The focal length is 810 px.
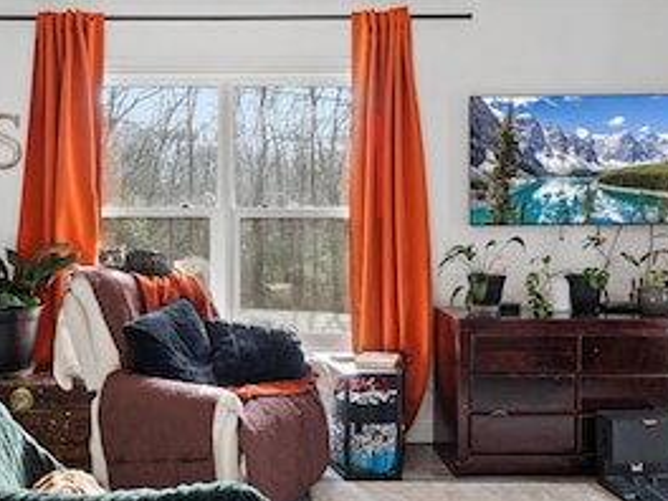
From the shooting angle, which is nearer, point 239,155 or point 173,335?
point 173,335

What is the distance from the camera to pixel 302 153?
4589mm

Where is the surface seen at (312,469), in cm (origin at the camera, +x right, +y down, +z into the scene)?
(-11, 96, 360)

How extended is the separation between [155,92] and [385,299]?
1.73 meters

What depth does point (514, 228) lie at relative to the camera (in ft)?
15.2

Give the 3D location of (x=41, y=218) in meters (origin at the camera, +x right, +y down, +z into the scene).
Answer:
(-1.59, -0.17, 4.27)

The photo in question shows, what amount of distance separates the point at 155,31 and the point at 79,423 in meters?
2.15

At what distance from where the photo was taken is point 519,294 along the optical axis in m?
4.61

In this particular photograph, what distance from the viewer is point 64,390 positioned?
3723mm

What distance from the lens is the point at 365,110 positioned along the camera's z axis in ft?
14.5

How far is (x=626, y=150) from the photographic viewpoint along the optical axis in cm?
462

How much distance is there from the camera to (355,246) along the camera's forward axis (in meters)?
4.46

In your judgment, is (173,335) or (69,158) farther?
(69,158)

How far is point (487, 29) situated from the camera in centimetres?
458

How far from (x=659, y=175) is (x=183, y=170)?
262cm

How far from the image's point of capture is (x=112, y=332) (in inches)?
138

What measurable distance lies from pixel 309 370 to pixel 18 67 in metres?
2.34

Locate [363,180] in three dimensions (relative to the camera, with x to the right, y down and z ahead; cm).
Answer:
(14, -38, 444)

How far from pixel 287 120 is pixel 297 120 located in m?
0.06

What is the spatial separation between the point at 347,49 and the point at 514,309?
1668mm

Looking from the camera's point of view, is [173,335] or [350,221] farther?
[350,221]
